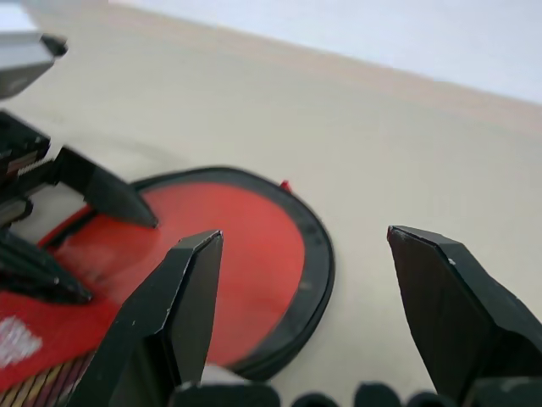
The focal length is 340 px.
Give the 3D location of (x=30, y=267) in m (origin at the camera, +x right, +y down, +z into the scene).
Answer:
(-0.105, 0.029, 0.150)

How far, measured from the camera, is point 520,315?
6.0cm

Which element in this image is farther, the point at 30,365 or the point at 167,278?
the point at 30,365

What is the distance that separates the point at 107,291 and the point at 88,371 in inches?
5.71

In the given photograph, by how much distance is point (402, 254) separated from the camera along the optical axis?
0.09 m

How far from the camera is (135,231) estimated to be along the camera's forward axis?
0.22 metres

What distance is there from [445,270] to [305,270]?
0.14 metres

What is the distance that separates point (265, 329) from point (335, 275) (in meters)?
0.07

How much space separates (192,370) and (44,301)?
0.445 ft

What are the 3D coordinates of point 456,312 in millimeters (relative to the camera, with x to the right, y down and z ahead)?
(39, 22, 68)

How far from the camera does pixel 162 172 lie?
0.28m

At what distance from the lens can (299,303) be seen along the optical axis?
188 millimetres

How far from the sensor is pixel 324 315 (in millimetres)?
195

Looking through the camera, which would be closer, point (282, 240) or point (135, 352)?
point (135, 352)

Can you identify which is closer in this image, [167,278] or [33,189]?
[167,278]

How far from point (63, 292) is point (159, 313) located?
0.13 meters

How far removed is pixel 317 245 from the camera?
0.729 ft

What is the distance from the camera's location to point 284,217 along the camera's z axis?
9.52 inches

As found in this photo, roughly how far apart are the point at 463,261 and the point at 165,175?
0.23 metres

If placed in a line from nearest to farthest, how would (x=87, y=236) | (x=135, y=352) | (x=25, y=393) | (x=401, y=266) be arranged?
(x=135, y=352) < (x=401, y=266) < (x=25, y=393) < (x=87, y=236)

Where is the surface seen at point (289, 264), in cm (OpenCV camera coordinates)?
(1.5, 3.8, 20.8)

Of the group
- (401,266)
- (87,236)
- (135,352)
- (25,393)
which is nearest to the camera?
(135,352)

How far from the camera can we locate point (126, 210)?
0.722 ft
